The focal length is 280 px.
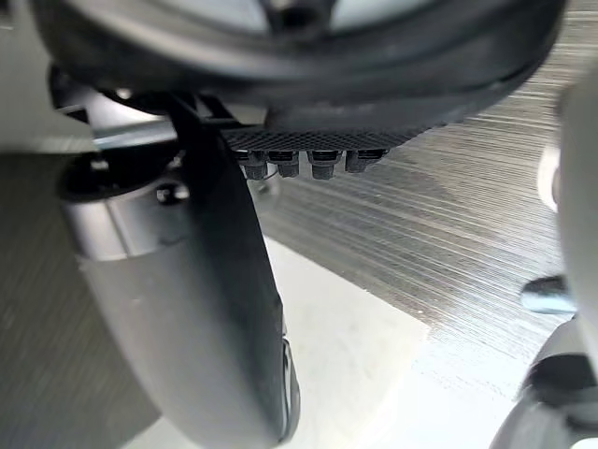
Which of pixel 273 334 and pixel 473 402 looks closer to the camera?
pixel 273 334

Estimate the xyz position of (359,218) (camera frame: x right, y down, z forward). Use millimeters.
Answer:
(149, -26, 759)

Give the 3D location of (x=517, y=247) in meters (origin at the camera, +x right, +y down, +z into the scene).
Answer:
(0.414, 0.037, 0.546)

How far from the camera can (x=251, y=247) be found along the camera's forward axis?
63mm

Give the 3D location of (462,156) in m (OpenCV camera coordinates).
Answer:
(0.317, -0.144, 0.566)

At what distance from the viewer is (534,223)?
1.697ft

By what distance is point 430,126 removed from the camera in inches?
2.53

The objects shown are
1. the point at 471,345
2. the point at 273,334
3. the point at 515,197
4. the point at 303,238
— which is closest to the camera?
the point at 273,334

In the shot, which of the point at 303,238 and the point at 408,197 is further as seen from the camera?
the point at 303,238

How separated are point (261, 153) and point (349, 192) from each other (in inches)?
26.26

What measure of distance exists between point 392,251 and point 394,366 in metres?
0.273

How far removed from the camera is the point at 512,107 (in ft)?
1.620

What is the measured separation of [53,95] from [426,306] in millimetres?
768

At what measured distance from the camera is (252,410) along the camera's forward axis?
0.209 feet

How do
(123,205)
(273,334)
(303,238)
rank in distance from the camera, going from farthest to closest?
(303,238), (273,334), (123,205)

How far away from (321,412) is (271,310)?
1.577ft

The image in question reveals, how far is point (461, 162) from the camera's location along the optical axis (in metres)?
0.570

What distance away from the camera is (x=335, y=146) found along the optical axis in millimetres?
90

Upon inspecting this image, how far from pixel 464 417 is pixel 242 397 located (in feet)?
2.904

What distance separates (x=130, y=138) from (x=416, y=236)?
2.250ft

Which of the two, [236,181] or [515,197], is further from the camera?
[515,197]

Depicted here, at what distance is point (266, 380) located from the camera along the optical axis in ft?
0.213

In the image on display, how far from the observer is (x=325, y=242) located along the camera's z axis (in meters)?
0.858
